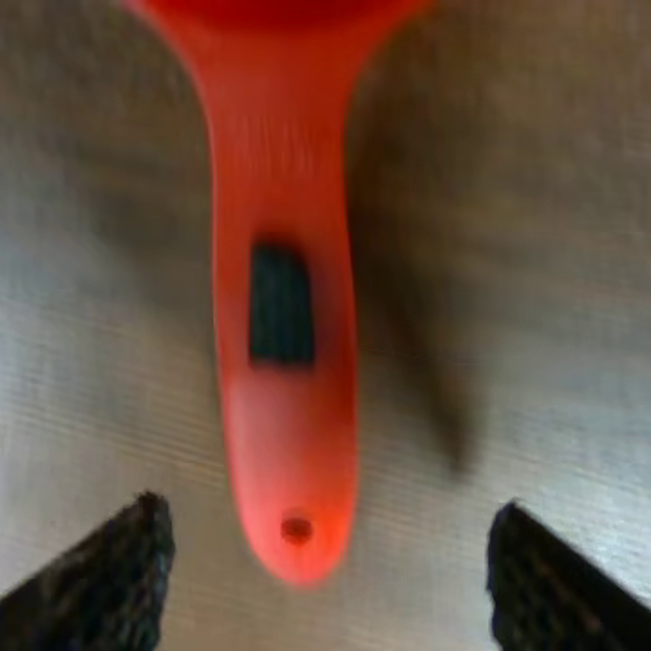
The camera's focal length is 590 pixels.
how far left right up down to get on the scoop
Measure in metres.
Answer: left: 0.006, up: 0.071
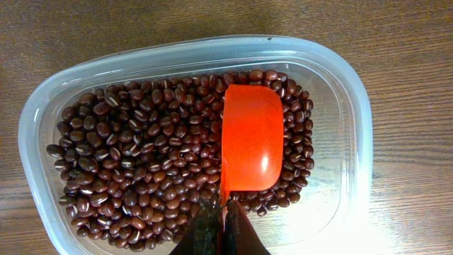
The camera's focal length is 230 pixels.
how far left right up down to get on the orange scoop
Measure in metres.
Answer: right: 0.013, up: 0.026
